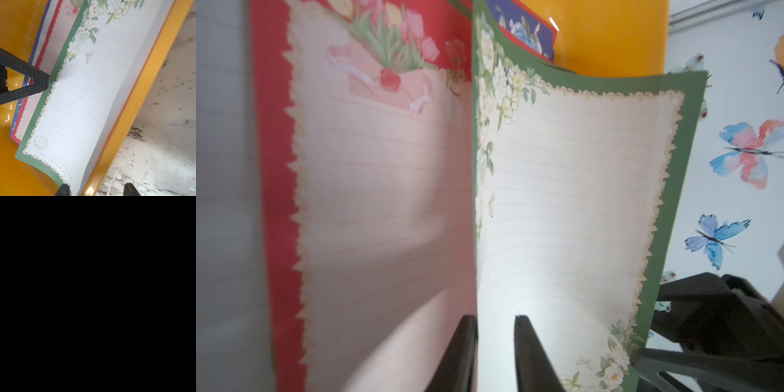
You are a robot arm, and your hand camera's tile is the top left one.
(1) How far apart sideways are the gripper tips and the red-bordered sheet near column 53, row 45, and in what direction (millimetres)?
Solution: Roughly 55 millimetres to the left.
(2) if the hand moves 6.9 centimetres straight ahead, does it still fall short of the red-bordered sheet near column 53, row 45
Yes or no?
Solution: Yes.
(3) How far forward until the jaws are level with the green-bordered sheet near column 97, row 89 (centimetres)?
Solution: I'd say 6.9 centimetres.
